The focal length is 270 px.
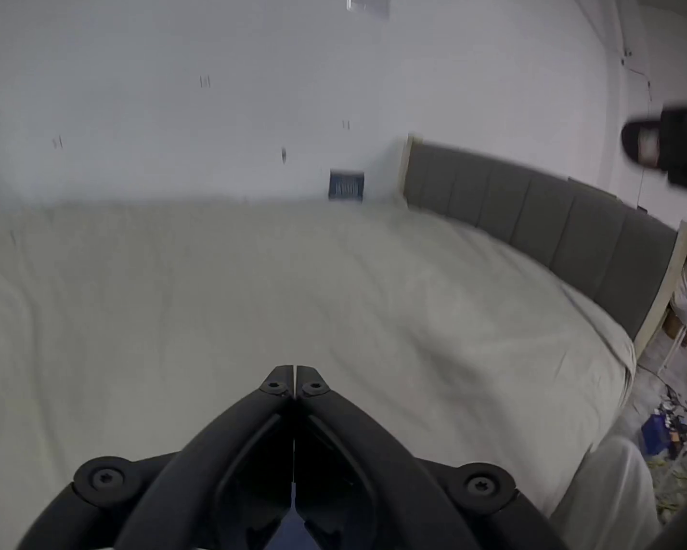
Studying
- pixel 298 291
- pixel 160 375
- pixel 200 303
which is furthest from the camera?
pixel 298 291

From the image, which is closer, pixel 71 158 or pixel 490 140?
pixel 71 158

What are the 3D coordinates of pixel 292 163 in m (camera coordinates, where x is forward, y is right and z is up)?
(1.071, -0.206, 0.466)

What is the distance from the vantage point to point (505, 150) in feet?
5.22

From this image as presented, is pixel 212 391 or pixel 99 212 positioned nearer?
pixel 212 391

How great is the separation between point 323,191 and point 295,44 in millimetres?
662

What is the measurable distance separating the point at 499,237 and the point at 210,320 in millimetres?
848

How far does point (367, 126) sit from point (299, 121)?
0.33 m

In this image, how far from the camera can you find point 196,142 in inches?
33.63

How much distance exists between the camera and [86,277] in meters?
0.37

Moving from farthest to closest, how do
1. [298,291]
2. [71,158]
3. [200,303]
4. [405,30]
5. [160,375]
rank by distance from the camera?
[405,30] > [71,158] > [298,291] > [200,303] > [160,375]

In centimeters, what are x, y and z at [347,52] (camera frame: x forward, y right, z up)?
(91.6, 5.8, 94.3)

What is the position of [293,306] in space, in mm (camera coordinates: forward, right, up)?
(458, -84, -54)

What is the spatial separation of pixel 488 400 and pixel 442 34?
1.61m

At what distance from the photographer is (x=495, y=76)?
127.5cm

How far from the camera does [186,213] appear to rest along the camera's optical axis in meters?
0.75

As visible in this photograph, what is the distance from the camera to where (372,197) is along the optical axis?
1.32 metres

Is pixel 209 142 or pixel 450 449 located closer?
pixel 450 449

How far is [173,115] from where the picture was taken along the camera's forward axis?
2.502 feet

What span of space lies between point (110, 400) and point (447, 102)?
1708 millimetres

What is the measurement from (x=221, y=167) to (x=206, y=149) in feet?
0.31

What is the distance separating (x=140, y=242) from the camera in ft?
1.76

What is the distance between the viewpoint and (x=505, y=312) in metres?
0.54
